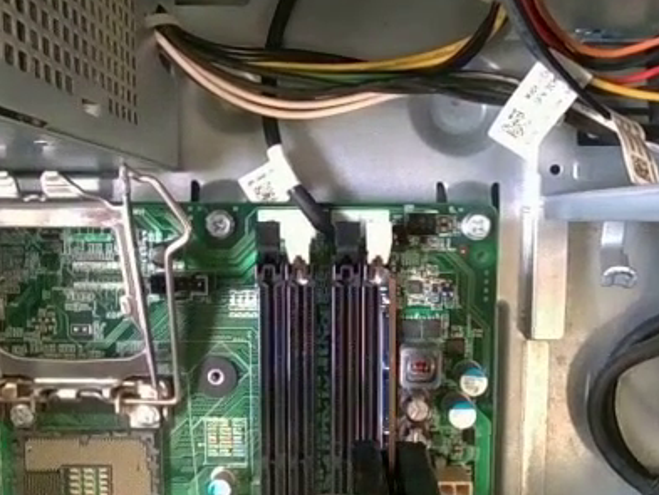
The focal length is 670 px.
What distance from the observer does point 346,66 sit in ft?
0.614

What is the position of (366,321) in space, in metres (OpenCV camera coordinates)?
(0.010, 0.020, 0.182)

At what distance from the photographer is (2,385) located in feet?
0.606

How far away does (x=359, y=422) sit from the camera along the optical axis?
183 millimetres

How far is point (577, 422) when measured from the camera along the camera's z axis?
0.671ft

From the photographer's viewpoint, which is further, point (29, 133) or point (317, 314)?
point (317, 314)

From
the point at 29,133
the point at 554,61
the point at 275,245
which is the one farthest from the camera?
the point at 275,245

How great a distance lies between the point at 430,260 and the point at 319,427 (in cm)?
5.7

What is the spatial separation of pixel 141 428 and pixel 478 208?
0.116 metres

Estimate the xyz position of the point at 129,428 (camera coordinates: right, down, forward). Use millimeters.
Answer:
(-58, 52, 190)

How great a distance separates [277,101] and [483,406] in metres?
0.105

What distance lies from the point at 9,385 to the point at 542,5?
16.9cm

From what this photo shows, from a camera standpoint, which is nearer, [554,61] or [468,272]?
[554,61]

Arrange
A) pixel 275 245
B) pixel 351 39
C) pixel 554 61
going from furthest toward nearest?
pixel 351 39
pixel 275 245
pixel 554 61

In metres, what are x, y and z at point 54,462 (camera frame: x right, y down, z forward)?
(-0.079, 0.062, 0.189)

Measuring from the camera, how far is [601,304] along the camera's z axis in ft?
0.665

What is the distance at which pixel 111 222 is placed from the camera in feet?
0.540

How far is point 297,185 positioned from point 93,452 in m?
0.097

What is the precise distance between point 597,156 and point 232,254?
0.109 meters

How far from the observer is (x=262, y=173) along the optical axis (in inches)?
7.63

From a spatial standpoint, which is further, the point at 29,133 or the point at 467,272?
the point at 467,272

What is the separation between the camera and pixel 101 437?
0.622 ft

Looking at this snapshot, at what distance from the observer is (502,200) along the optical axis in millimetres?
197
